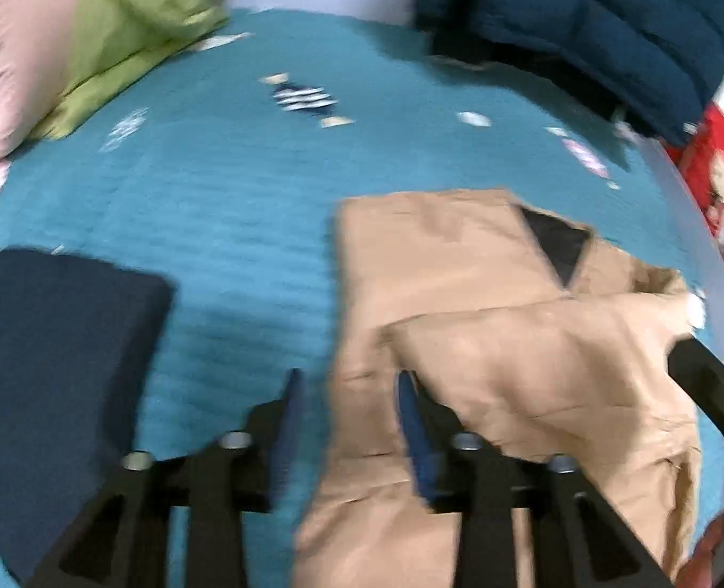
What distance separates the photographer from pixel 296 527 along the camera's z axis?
17.8 centimetres

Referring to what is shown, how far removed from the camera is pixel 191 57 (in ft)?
1.381

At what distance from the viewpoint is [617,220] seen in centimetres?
40.9

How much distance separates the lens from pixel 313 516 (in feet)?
0.522

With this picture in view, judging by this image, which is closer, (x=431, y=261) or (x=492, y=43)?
(x=431, y=261)

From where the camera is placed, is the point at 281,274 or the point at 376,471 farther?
the point at 281,274

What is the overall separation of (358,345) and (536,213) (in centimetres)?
27.6

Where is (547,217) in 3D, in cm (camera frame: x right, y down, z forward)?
(22.5, -9.2, 34.5)

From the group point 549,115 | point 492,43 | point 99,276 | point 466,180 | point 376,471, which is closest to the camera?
point 376,471

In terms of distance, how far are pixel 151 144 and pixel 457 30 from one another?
47.4 centimetres

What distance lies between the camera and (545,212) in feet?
1.155

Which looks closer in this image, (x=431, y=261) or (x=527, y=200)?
(x=431, y=261)

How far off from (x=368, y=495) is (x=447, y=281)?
0.154m

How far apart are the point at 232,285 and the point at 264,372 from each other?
0.077 m

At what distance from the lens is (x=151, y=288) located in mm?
204

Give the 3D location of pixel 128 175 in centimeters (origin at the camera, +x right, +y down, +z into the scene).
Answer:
(-25.9, -13.4, 28.1)

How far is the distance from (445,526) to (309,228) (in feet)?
0.847

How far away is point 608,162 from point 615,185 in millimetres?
80

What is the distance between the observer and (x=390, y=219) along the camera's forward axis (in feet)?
0.859

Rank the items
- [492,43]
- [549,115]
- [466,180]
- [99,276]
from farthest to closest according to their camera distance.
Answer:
1. [549,115]
2. [492,43]
3. [466,180]
4. [99,276]

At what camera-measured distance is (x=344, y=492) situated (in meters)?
0.160

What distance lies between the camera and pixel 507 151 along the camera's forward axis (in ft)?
1.357

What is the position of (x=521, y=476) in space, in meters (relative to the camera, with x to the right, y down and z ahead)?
(0.042, 0.047, 0.068)
